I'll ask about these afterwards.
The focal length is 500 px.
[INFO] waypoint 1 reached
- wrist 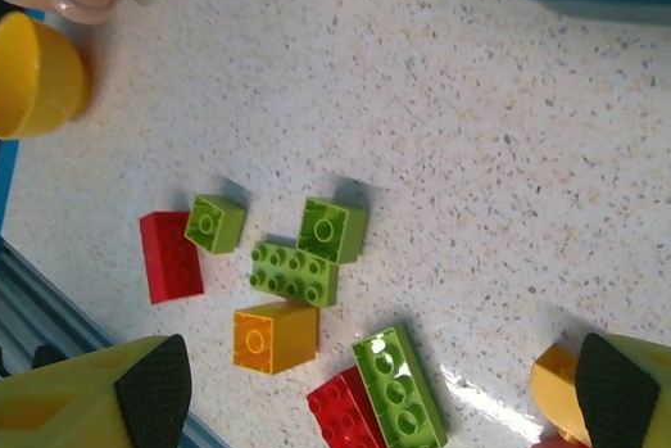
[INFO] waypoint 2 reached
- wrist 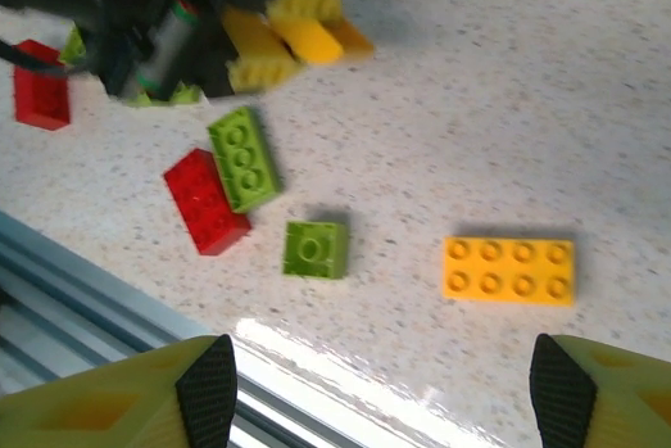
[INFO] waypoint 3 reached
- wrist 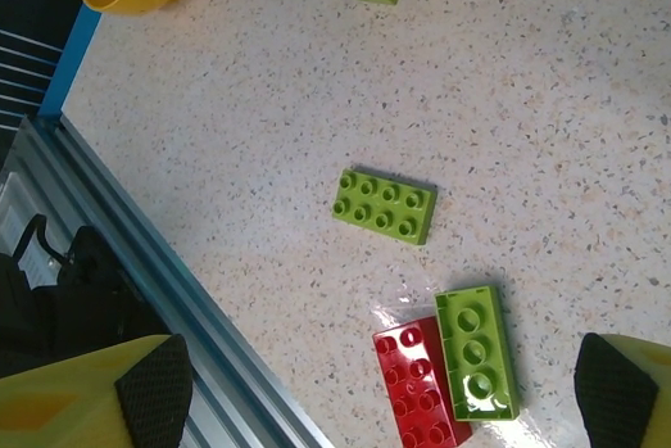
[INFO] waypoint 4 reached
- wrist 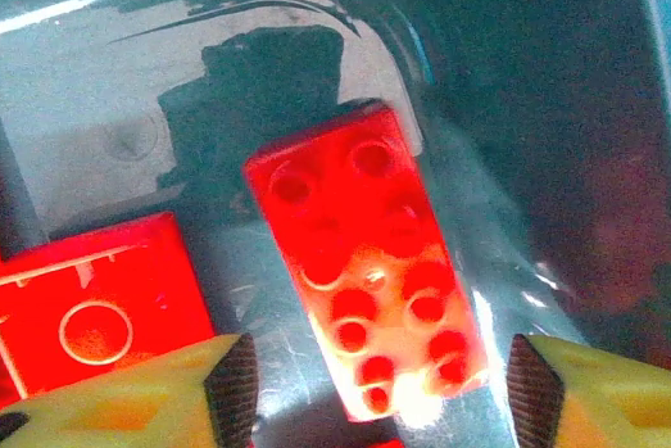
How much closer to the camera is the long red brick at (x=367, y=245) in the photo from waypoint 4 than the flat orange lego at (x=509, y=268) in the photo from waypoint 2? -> 145 mm
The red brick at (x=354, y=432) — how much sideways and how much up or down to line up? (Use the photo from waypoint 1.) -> Left 13 mm, then down 171 mm
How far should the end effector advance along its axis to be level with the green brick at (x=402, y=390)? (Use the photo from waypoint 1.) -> ~118 mm
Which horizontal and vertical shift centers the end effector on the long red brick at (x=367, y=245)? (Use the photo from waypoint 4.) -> Left 3 mm, then up 13 mm
